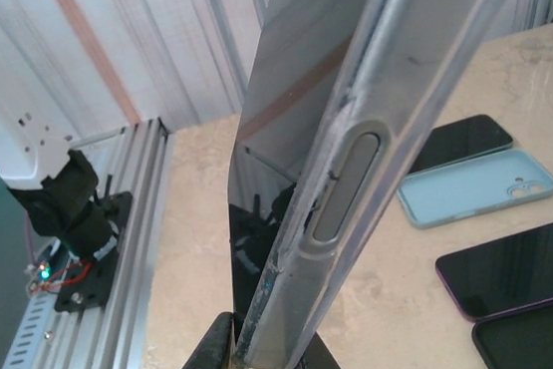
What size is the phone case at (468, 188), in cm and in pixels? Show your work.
Actual size ~ 15.5 cm
Opposite edges: (402, 205), (544, 169)
Apparent size = sqrt((544 - 402)**2 + (205 - 169)**2) = 146 px
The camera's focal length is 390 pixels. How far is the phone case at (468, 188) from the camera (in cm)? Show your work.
Depth = focal length * actual size / apparent size = 390 * 15.5 / 146 = 41.4 cm
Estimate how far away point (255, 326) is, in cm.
7.5
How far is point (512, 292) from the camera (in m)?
0.340
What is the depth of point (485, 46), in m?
0.628
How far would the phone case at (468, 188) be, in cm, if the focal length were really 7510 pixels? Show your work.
Depth = focal length * actual size / apparent size = 7510 * 15.5 / 146 = 797.3 cm
